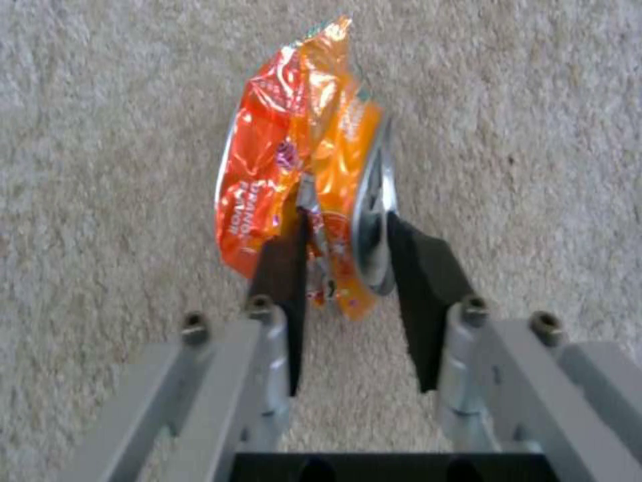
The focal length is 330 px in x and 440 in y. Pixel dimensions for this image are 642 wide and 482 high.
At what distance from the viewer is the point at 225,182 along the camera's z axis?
0.433 ft

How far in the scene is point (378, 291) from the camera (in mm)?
147

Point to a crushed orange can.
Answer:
[301, 175]

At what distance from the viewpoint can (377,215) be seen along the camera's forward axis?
12.9 cm
